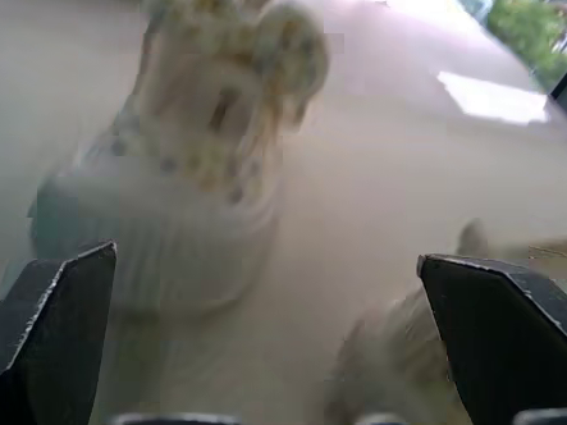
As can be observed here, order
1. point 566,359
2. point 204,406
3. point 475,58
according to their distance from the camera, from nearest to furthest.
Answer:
point 566,359
point 204,406
point 475,58

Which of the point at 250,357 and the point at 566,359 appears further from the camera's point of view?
the point at 250,357

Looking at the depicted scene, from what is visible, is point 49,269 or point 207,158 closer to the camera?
point 49,269

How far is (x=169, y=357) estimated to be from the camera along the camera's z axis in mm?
158

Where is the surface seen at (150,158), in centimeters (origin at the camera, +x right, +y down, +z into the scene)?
(-4.4, -1.8, 16.6)

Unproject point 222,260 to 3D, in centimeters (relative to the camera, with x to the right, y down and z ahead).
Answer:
(-2.1, 1.6, 17.0)

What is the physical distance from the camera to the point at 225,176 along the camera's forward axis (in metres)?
0.175

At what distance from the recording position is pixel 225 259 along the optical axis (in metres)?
0.171

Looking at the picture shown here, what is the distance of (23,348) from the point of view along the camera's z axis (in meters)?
0.058

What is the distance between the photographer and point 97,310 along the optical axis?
0.282 ft

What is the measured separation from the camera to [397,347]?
6.47 inches

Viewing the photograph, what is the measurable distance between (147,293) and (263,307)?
0.046 meters

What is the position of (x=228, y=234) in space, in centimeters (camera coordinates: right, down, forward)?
(-1.9, 0.8, 16.9)

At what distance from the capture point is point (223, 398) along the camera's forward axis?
0.154m

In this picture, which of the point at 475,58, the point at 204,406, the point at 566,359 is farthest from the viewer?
the point at 475,58

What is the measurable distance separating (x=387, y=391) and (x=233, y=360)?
0.050 metres

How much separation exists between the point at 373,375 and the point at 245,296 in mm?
54

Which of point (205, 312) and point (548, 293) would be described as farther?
point (205, 312)

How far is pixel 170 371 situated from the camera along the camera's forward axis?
0.507 ft

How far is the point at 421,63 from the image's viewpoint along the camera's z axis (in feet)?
1.675

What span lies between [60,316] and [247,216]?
112 mm

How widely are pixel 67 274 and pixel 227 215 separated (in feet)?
0.323
